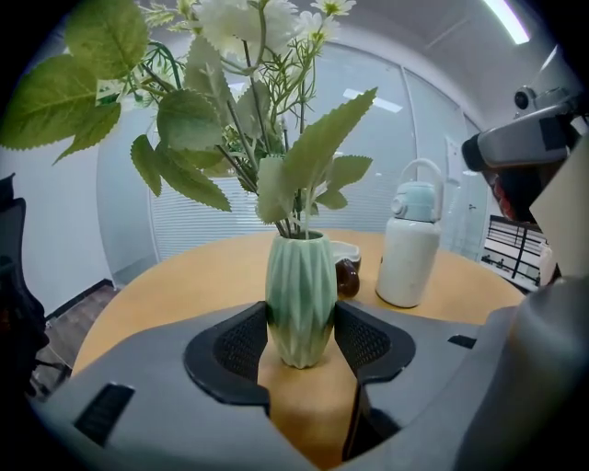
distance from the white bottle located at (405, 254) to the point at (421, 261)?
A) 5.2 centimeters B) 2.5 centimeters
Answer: B)
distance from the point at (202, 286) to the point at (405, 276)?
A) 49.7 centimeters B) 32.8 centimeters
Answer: B)
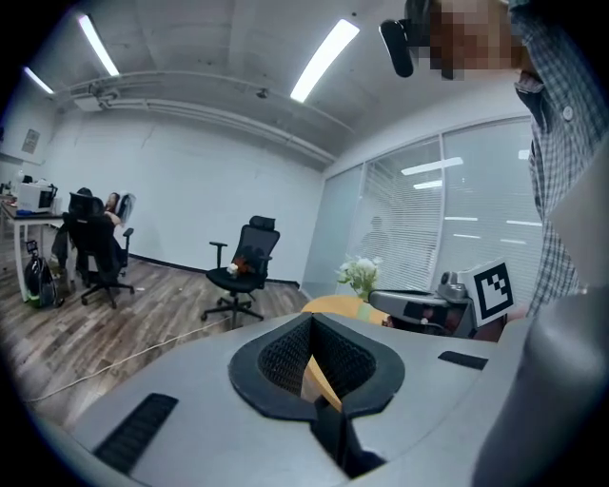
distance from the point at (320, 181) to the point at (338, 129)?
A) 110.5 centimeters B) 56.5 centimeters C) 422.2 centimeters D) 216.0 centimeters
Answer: A)
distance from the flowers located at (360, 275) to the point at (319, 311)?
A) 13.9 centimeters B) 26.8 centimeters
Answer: B)
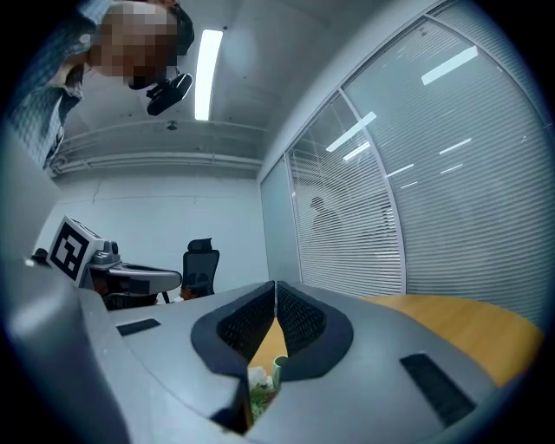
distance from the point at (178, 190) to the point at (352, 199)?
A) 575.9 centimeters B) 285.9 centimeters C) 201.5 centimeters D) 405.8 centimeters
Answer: B)
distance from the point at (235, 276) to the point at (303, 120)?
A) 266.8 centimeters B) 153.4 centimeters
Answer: A)
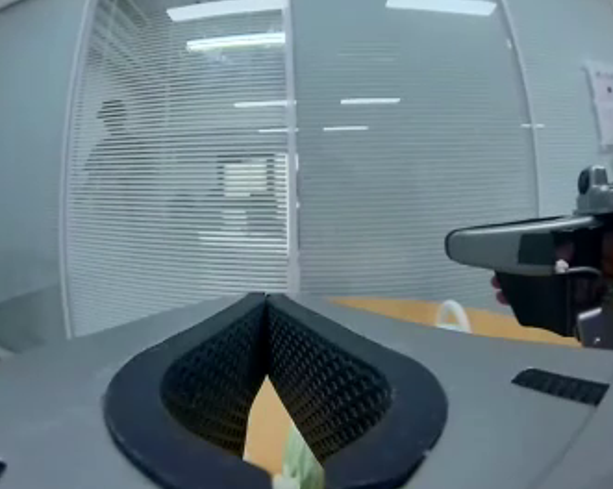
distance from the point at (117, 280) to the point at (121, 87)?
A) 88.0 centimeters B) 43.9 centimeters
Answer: A)
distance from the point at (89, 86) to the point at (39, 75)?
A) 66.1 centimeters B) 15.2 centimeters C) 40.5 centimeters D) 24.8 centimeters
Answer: C)
